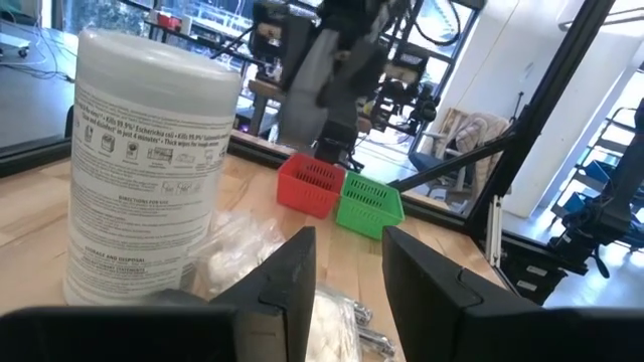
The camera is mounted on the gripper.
Advance the TCP 78 cm along its approach direction: would it remain short of the green tray @ column 369, row 210? -> No.
How far does the green tray @ column 369, row 210 sit to either side of the jaws? Roughly is fine. Tell me briefly. -> Estimate: 6 cm right.
